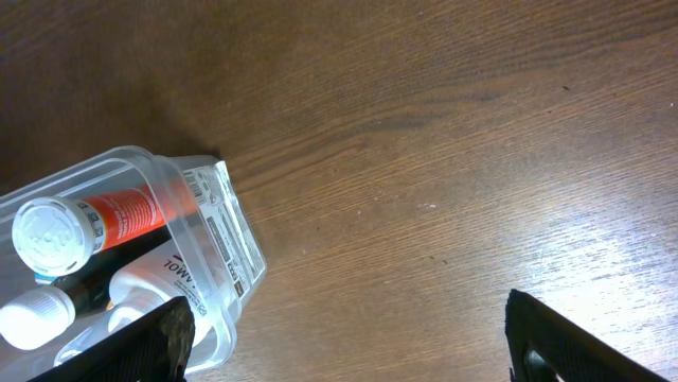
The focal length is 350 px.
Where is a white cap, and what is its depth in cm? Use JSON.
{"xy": [38, 314], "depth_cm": 18.7}
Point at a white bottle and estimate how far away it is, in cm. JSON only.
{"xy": [152, 280], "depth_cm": 19.2}
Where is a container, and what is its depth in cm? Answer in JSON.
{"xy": [213, 239], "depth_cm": 21.0}
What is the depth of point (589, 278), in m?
0.25
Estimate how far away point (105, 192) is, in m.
0.18
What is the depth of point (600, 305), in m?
0.26
